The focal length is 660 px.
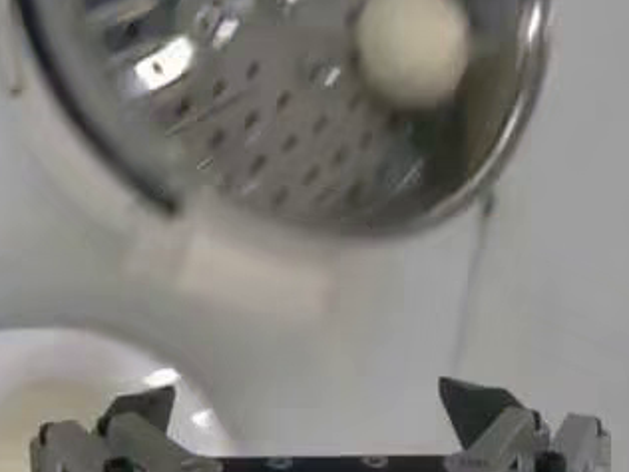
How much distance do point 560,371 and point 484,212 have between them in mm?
180

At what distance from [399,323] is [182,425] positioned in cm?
22.6

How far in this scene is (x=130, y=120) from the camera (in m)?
0.295

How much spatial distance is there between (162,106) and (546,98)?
0.471m

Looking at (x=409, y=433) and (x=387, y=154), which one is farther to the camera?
(x=409, y=433)

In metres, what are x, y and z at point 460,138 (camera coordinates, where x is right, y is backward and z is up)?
(0.087, -0.399, 0.058)

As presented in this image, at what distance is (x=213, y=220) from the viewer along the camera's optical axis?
0.957ft

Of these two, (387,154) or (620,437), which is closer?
(387,154)

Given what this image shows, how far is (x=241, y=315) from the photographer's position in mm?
518

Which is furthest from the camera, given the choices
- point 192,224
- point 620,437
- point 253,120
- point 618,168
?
point 618,168

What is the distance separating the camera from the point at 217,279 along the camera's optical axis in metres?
0.298

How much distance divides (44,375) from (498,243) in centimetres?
44.1

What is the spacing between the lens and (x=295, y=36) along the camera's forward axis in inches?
14.90

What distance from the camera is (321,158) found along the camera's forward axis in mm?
381

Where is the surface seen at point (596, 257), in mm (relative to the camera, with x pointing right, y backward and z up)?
(241, -573, -19)

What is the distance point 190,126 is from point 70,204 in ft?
0.508

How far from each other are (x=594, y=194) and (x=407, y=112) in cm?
27.3

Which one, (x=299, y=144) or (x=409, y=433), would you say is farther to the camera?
(x=409, y=433)

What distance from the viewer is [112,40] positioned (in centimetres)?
32.2

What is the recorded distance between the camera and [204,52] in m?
0.350

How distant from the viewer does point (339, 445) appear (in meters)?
0.560

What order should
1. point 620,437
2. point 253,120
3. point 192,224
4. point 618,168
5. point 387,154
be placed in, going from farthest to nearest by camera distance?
point 618,168 > point 620,437 > point 387,154 > point 253,120 > point 192,224

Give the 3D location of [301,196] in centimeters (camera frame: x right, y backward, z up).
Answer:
(-0.8, -37.0, 2.2)
